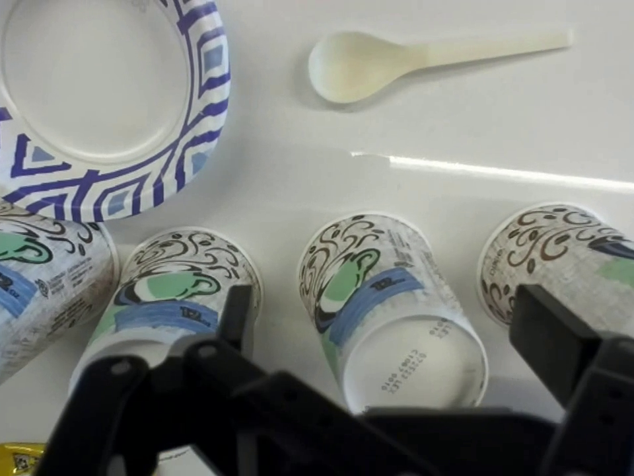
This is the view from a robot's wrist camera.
Query: Along the viewing direction, how far away is point [16, 439]? Report lengths in cm. Answer in a sentence.
Result: Measured from the camera, point [16, 439] is 32.1 cm away.
Query: How much distance separates the camera from point [553, 188]? Report lengths in cm. Answer in a sentence.
Result: Point [553, 188] sits 29.9 cm from the camera.
Query: Find the distance between point [244, 453] and point [16, 439]. Report lengths in cm. Answer in a sentence.
Result: From point [244, 453] to point [16, 439] it is 30.9 cm.
Query: Estimate the camera's range to point [380, 37]. Report lengths in cm. Answer in a sentence.
Result: In this image, the depth of point [380, 37] is roughly 26.2 cm.
Query: Please estimate how far point [193, 223] lies from point [553, 188]. Report lengths in cm. Answer in a sentence.
Result: Measured point to point, point [193, 223] and point [553, 188] are 21.8 cm apart.
Query: What's nearer the camera in this picture, point [193, 223] or point [244, 453]? Answer in a sentence.
Result: Of point [193, 223] and point [244, 453], the camera is closer to point [244, 453].
Query: Can you estimate how far point [143, 227] is from point [275, 121]? Report lengths in cm. Answer in a sentence.
Result: A string stretched from point [275, 121] to point [143, 227] would measure 10.1 cm.
